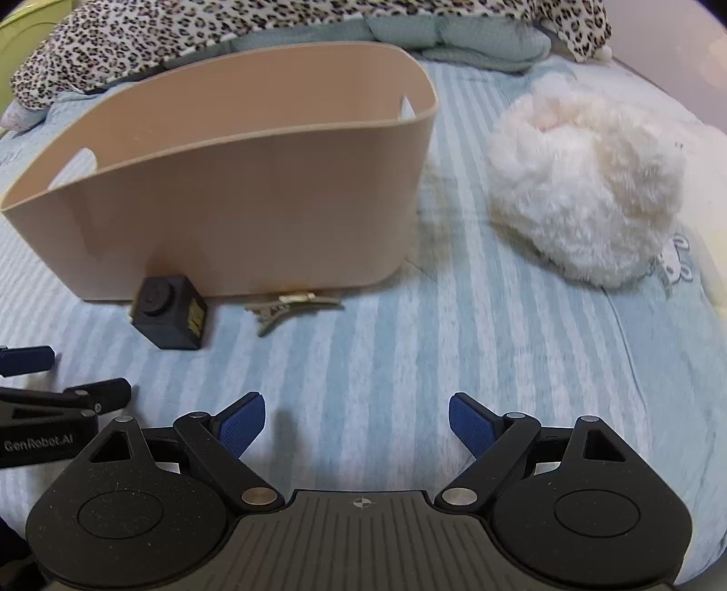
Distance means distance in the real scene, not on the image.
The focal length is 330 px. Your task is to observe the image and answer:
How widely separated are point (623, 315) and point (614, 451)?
213 mm

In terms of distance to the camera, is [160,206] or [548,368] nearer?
[160,206]

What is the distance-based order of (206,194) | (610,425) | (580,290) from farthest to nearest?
(580,290)
(610,425)
(206,194)

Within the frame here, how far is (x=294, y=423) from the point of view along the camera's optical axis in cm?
17.5

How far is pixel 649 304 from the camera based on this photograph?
22.1cm

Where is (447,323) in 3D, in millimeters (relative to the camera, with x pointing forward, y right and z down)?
(208, 54, 3)

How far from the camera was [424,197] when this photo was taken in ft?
0.890

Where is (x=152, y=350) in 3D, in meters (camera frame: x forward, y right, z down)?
(0.195, -0.139, 0.020)

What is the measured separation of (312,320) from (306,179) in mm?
97

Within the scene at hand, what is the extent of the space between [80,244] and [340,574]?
21.3 centimetres

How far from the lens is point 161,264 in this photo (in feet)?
0.564

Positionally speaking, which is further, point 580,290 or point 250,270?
point 580,290

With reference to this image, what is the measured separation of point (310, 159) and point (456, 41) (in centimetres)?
67.9

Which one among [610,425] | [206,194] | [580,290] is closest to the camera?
[206,194]

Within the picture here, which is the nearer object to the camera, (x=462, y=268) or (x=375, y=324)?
(x=375, y=324)

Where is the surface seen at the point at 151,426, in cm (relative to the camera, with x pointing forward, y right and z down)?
(16.8, -12.5, 6.4)

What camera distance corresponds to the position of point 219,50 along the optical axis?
0.526 metres

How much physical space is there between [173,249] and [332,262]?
90 mm

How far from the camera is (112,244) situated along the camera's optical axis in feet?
0.499

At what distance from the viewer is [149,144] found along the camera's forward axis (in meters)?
0.276

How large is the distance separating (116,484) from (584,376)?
0.242 meters

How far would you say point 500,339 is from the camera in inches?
7.97

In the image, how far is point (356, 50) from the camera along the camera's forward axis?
0.227 metres
